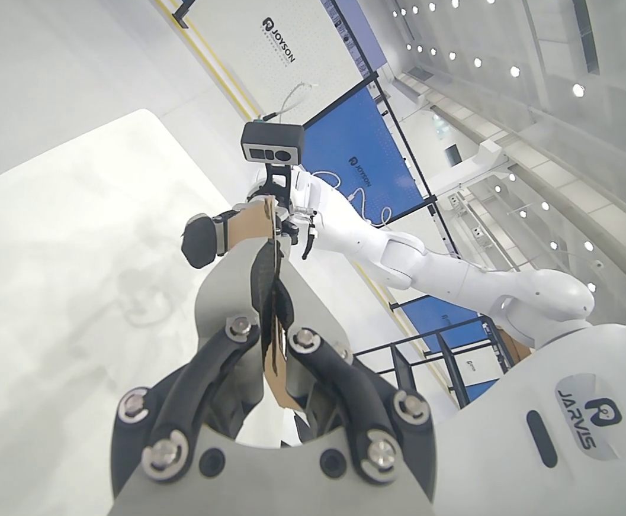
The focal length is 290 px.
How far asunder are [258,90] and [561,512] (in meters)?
3.08

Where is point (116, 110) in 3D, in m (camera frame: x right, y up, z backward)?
(-0.959, 0.731, -1.261)

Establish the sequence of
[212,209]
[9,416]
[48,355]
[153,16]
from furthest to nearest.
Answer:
[153,16] → [212,209] → [48,355] → [9,416]

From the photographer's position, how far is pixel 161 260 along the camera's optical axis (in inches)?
17.32

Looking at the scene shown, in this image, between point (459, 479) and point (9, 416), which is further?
point (459, 479)

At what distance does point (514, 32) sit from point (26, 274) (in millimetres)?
6099

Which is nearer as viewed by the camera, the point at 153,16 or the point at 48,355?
the point at 48,355

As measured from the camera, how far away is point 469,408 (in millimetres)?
492

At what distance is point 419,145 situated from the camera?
6.09 meters

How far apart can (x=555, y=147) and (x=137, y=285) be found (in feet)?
20.37

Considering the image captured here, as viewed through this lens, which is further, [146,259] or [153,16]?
[153,16]

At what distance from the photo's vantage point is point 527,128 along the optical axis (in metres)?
5.04

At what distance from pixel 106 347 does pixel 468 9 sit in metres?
6.68

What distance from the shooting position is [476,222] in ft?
18.12

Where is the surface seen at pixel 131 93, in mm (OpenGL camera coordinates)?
(-977, 899, -1405)

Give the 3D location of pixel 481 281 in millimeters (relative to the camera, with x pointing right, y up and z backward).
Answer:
(312, -44, -559)

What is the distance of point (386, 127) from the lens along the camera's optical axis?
275.8cm

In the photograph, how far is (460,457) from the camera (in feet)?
1.46

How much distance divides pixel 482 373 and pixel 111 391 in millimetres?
4389

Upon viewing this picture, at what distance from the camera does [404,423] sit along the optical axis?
6.9cm

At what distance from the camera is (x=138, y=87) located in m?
1.48

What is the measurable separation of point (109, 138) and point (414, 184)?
3.13 meters

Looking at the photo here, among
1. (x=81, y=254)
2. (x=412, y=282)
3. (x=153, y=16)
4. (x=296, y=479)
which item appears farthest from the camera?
(x=153, y=16)
